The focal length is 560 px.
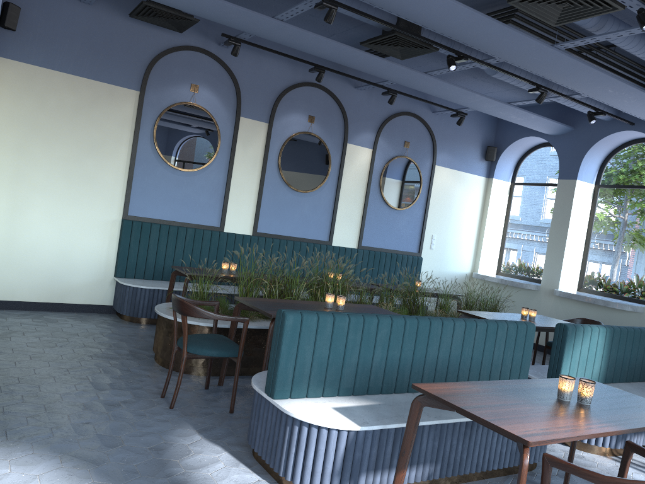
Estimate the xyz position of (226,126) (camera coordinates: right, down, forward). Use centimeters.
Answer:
(-125, -149, 725)

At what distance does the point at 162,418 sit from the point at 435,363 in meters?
1.88

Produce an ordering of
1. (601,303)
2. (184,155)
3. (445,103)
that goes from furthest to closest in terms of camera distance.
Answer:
(445,103), (601,303), (184,155)

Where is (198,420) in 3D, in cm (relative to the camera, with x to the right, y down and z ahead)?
(-85, 123, 385)

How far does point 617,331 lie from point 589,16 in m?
2.64

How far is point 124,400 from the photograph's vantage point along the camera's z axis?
13.1 ft

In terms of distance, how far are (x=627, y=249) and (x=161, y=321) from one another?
22.1 feet

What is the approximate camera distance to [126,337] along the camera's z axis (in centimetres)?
574

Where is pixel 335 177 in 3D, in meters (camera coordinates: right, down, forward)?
(0.19, -0.95, 8.21)

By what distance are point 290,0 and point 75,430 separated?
16.4 feet

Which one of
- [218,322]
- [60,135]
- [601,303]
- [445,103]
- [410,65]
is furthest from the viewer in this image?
[445,103]

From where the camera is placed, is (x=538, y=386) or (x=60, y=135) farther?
(x=60, y=135)

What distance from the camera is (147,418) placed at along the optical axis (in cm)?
373

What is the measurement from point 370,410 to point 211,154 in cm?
481

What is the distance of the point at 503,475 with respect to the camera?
3.67m

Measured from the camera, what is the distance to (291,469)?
117 inches

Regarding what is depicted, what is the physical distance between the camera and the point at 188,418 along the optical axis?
384cm

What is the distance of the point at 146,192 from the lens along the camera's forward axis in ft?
22.3

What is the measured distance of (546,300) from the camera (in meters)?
8.65

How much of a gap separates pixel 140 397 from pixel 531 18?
16.5 ft

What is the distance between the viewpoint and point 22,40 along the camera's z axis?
5959mm

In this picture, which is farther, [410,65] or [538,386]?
[410,65]

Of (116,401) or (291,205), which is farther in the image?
(291,205)
